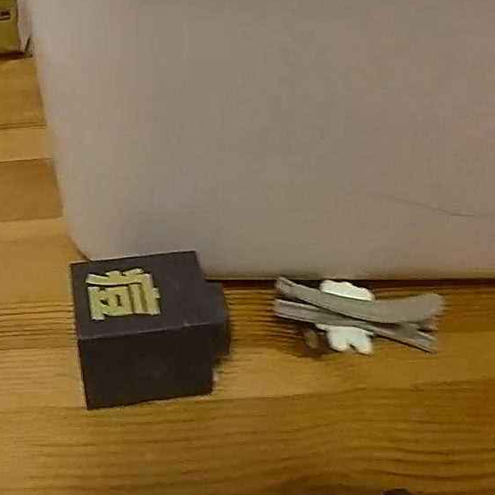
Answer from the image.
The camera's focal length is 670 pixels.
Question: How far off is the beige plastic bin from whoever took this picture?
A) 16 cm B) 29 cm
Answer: A) 16 cm

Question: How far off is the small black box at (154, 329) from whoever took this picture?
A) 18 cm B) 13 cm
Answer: A) 18 cm

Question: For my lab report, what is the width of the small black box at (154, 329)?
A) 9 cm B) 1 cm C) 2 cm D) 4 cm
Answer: D) 4 cm

